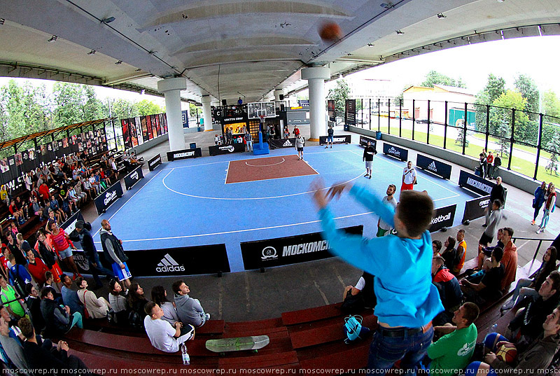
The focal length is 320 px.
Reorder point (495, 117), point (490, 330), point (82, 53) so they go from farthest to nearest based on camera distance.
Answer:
1. point (495, 117)
2. point (82, 53)
3. point (490, 330)

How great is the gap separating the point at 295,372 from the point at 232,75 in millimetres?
40591

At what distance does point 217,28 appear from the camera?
18.4 metres

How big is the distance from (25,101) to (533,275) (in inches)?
2836

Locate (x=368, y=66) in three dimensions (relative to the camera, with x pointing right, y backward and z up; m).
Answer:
(10.80, -39.53, 14.77)

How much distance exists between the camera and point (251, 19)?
17.2m

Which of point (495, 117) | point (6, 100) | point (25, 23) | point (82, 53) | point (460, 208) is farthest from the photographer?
point (6, 100)

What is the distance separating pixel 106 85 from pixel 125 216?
26.0m

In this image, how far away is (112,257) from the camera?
859cm

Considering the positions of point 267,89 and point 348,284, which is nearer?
point 348,284

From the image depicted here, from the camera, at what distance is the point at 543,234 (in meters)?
11.4

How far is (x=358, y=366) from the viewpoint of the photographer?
4309mm

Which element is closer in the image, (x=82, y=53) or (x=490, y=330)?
(x=490, y=330)

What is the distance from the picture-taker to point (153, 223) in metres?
14.7

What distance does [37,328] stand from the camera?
247 inches

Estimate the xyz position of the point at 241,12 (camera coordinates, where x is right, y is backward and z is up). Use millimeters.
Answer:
(-1796, -15258, 8239)

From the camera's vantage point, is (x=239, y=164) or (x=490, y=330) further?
(x=239, y=164)

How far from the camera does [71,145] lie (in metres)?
24.3

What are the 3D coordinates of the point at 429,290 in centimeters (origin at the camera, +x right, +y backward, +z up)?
(124, -269, -85)

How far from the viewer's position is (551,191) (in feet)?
37.2

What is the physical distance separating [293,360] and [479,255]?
20.1 ft

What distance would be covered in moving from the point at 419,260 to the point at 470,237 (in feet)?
35.2

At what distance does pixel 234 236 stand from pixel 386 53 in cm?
2757
